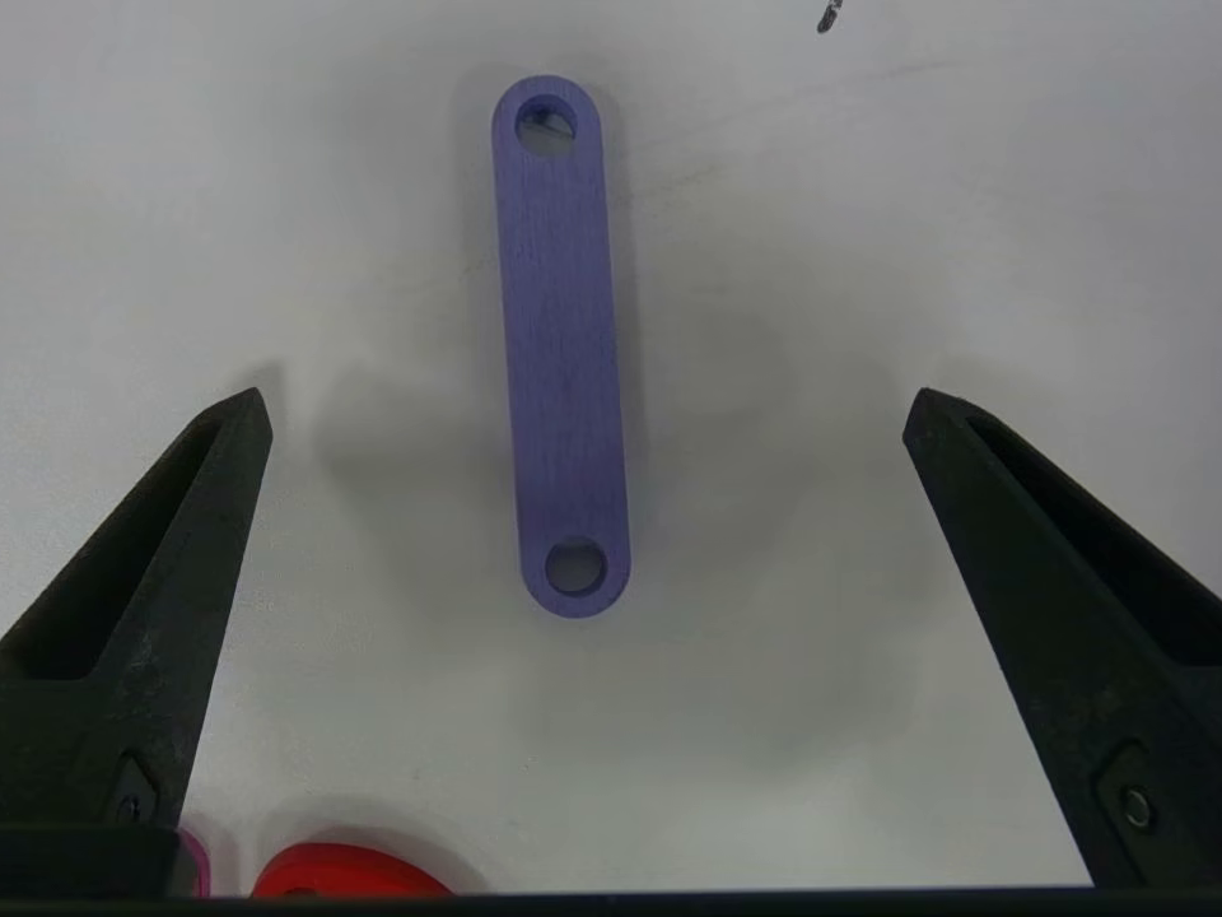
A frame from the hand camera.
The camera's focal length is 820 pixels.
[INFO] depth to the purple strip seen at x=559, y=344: 13.2 centimetres
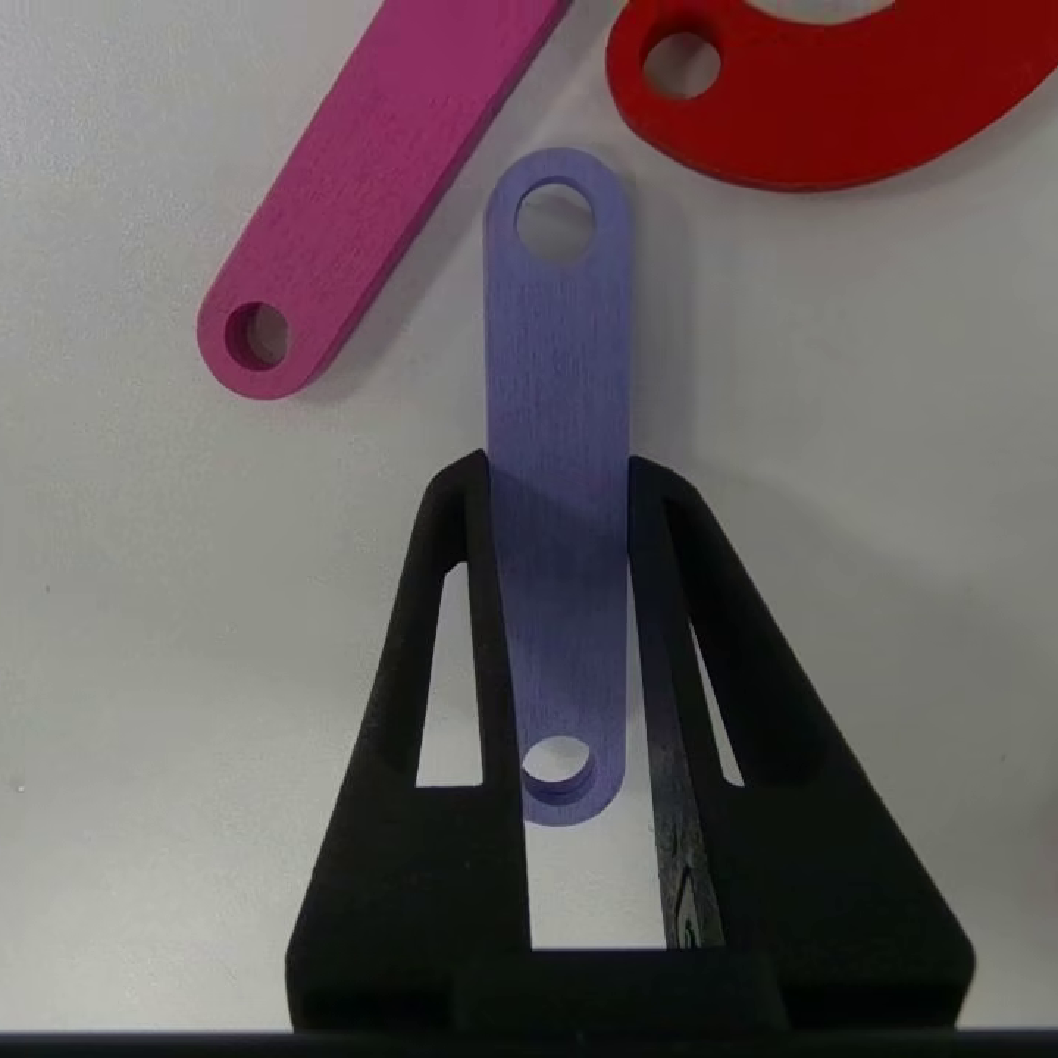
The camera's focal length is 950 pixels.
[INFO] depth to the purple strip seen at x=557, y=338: 11.3 centimetres
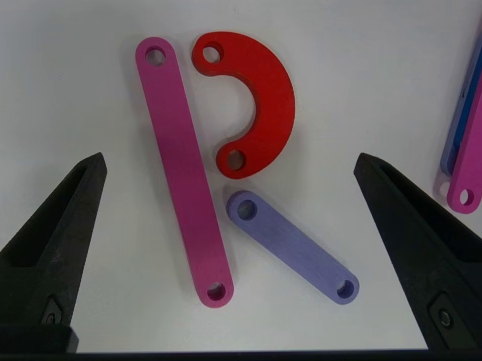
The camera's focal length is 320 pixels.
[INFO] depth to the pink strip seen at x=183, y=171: 14.7 centimetres
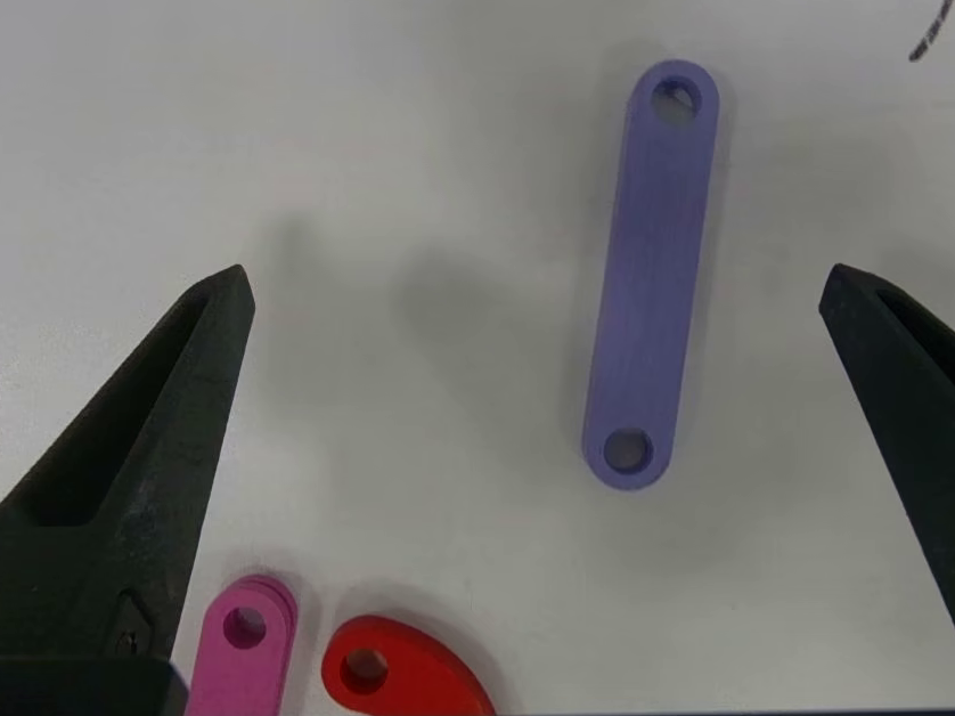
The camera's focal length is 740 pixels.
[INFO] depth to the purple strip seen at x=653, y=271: 14.8 centimetres
